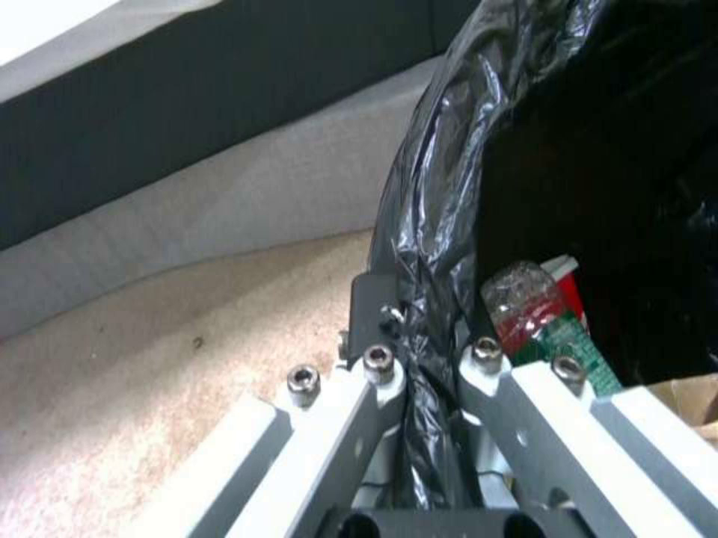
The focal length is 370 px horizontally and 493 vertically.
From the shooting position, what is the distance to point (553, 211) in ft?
0.69

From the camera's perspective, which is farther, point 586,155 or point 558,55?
point 586,155

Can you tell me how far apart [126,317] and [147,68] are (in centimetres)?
38.6

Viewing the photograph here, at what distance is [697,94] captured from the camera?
163 millimetres

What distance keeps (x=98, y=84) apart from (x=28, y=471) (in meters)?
0.44

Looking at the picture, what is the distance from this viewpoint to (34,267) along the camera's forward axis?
0.61 m

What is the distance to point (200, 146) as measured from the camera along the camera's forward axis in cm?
45.3

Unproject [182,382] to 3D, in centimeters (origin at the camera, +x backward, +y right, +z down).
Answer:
(-53.4, -25.8, 12.3)

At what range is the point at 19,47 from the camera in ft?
1.04

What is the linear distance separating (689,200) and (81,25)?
1.554ft

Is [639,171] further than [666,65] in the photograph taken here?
Yes

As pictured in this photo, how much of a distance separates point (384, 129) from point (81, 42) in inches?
13.39

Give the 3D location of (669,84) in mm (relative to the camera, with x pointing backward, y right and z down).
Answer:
(-162, 141, -64)

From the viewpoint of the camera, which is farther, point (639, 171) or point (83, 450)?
point (83, 450)

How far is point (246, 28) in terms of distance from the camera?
15.35 inches

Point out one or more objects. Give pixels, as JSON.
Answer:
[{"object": "red-and-green packet", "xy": [550, 326]}, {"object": "black liner", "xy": [434, 225]}]

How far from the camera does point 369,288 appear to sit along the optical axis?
4.59 inches

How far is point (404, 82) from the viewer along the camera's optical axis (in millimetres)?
480
